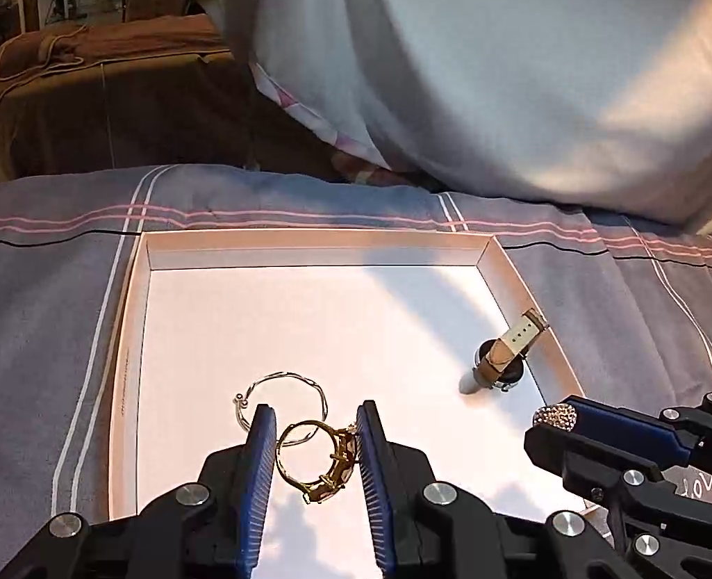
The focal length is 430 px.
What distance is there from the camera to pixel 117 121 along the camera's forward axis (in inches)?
34.06

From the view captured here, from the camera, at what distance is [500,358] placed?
256 millimetres

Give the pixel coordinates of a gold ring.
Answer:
(319, 460)

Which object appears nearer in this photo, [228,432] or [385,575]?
[385,575]

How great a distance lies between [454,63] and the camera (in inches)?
15.63

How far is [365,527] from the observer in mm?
212

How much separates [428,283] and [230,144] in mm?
843

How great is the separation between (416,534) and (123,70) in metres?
1.07

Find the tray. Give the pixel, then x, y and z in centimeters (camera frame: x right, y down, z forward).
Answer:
[124,366], at (-13.2, 4.4, 21.6)

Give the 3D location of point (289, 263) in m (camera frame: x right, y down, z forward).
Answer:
(-0.053, -0.021, 0.337)

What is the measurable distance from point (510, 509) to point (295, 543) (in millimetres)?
138

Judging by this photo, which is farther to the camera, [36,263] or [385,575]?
[36,263]

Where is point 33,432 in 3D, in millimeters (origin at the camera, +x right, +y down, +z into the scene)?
(-201, 89, 200)

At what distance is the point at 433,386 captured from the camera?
0.29m

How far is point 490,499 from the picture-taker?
0.24 meters

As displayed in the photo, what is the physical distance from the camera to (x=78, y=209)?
34.5 centimetres

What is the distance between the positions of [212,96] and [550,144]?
818 mm

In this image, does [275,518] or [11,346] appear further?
[11,346]

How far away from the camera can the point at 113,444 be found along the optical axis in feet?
0.58
